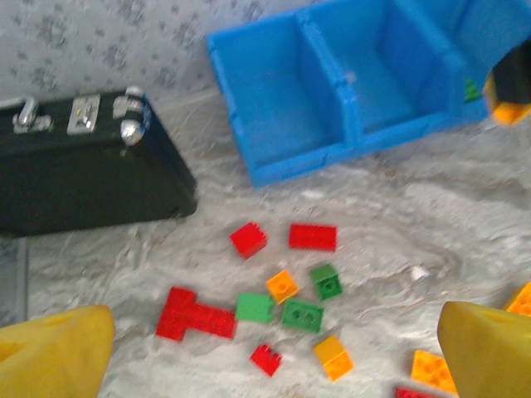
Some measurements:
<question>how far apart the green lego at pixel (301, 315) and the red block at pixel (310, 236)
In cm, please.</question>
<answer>10.2 centimeters.</answer>
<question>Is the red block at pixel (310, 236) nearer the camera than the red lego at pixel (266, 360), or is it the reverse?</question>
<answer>The red lego.</answer>
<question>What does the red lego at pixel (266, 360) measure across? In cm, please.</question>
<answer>3.2 centimeters.</answer>
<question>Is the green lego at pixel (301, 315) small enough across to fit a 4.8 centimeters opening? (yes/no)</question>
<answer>Yes.</answer>
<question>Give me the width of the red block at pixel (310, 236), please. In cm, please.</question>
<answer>3.3 centimeters.</answer>
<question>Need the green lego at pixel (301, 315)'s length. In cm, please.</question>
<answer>4.7 centimeters.</answer>
